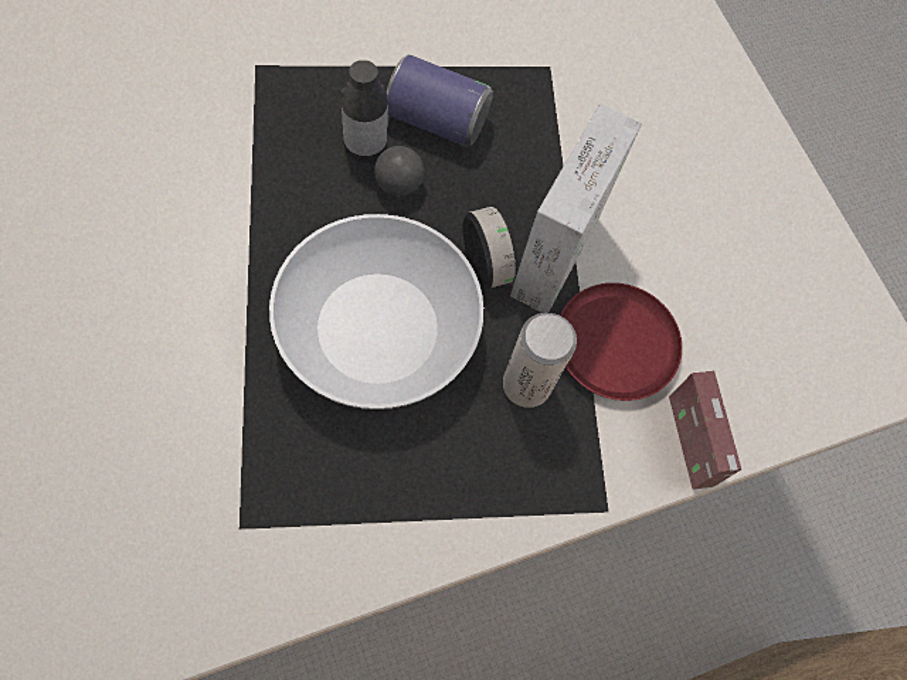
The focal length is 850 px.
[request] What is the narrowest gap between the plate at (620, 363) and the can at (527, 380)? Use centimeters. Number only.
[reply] 1.7
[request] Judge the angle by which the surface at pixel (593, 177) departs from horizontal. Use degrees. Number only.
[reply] 0
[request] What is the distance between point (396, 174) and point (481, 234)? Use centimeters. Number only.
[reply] 13.2
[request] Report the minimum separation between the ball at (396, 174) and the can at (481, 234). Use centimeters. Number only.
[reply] 7.2
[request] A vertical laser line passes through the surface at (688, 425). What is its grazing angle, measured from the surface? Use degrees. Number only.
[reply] 0
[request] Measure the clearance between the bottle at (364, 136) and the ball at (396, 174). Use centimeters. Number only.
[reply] 1.4
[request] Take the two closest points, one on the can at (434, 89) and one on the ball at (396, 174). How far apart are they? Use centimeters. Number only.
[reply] 3.9
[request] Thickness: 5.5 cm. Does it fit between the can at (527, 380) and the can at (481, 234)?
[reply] Yes.
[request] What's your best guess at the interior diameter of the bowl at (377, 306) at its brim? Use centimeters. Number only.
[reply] 21.1
